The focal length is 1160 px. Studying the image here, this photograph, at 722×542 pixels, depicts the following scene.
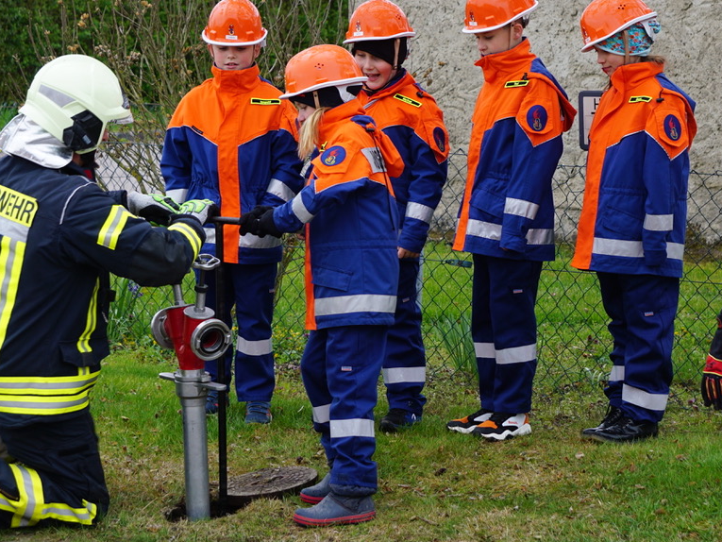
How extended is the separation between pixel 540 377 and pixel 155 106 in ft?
11.0

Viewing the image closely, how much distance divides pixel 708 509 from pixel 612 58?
2.07 m

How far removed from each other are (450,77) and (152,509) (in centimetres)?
668

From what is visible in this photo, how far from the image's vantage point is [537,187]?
5292 millimetres

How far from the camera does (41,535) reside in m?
4.39

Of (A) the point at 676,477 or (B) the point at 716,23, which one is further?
(B) the point at 716,23

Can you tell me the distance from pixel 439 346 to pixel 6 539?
3286 mm

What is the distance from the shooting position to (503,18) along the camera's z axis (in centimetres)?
541

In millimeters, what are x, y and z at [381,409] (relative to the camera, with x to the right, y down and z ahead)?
(110, 734, 6176)

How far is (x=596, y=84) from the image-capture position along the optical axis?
9952 millimetres

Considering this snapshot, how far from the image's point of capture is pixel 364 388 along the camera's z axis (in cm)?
457

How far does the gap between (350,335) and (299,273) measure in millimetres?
3940

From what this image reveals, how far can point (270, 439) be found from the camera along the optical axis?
5662 millimetres

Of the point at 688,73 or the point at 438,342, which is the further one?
the point at 688,73

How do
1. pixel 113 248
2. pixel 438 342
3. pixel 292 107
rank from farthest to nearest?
pixel 438 342 > pixel 292 107 > pixel 113 248

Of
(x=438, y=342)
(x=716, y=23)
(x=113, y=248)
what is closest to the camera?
(x=113, y=248)

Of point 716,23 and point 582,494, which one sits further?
point 716,23

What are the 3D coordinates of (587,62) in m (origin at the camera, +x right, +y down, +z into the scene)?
(1.97, -1.81, 9.98)

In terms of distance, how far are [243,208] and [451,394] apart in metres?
1.67

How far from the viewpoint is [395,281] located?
15.3 ft

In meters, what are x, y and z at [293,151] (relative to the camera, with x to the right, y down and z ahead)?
(-0.34, -0.60, 5.80)

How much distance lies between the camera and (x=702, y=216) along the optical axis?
373 inches

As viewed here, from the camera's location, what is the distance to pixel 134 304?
7709 millimetres
